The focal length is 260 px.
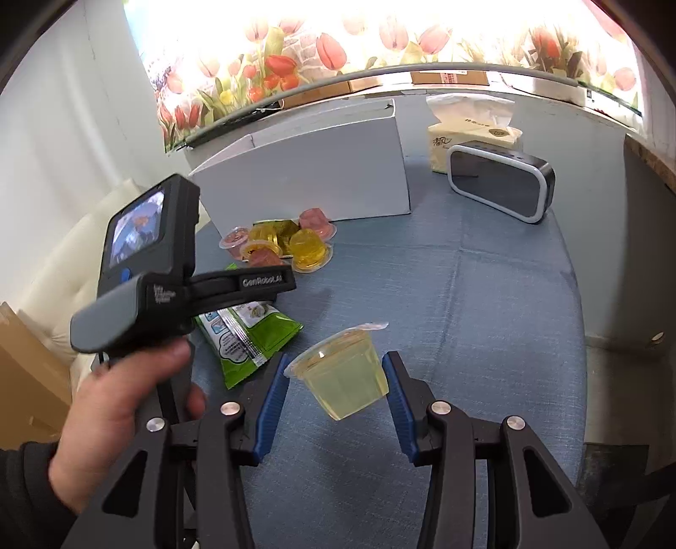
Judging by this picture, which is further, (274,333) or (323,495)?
(274,333)

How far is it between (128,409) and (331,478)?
12.0cm

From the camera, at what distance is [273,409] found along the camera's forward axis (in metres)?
0.084

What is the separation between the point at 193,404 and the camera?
12.4 centimetres

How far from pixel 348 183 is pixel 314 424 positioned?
245mm

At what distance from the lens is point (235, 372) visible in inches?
7.42

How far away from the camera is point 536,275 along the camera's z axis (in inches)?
7.14

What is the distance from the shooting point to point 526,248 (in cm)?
20.5

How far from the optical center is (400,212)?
0.961 feet

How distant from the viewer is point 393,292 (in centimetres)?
21.6

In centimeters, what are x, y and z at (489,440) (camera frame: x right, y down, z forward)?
(4.9, 4.6, 6.0)

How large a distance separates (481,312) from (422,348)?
0.187 feet

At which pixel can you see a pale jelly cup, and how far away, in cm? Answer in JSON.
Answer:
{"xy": [342, 376], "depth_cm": 10.3}

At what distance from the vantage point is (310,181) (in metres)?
0.285

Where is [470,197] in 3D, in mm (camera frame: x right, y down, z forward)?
(176, -122, 286)

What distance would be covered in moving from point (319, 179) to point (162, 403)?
0.876 ft

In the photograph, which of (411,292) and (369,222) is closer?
(411,292)

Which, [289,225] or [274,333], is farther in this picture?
[289,225]
